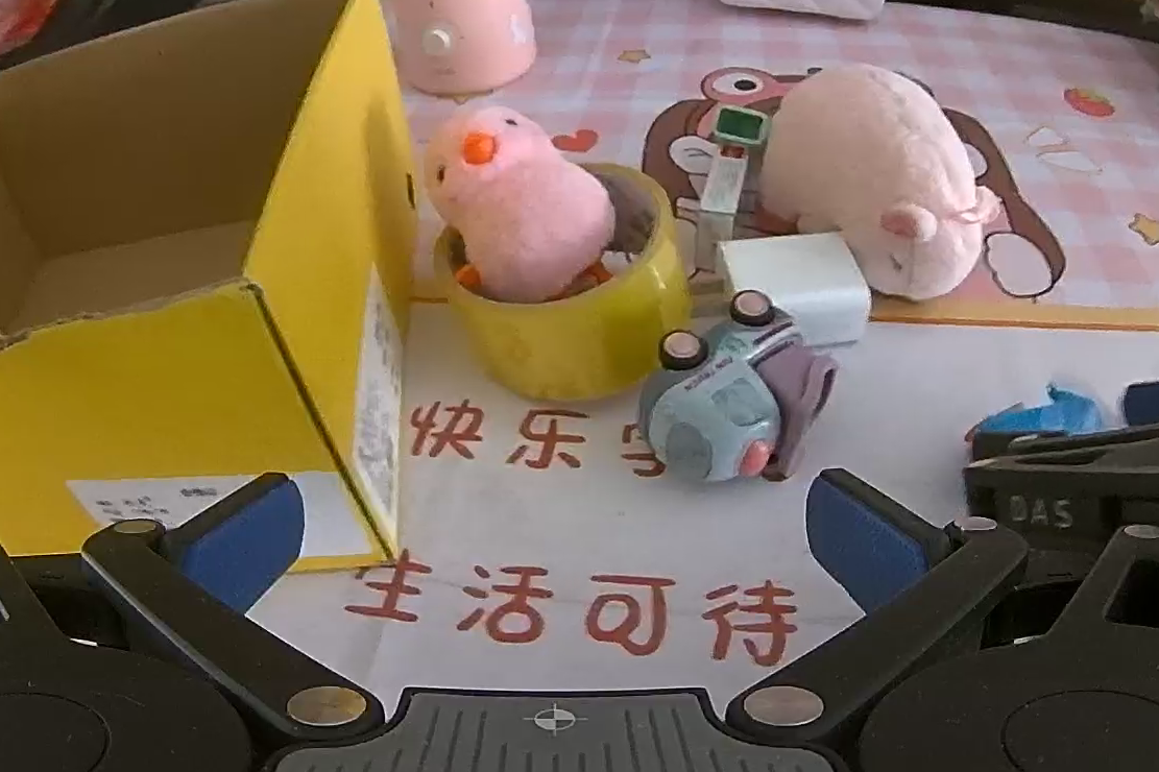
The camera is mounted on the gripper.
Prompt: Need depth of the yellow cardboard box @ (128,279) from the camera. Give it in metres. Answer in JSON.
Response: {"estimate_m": 0.356}

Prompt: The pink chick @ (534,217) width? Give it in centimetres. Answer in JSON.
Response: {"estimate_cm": 4.5}

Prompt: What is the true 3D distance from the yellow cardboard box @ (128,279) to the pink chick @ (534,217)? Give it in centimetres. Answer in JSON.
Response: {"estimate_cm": 23.8}

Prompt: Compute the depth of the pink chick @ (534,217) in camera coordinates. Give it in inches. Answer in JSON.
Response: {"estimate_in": 9.9}

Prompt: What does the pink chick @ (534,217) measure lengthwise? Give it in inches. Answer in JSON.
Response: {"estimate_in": 2.8}

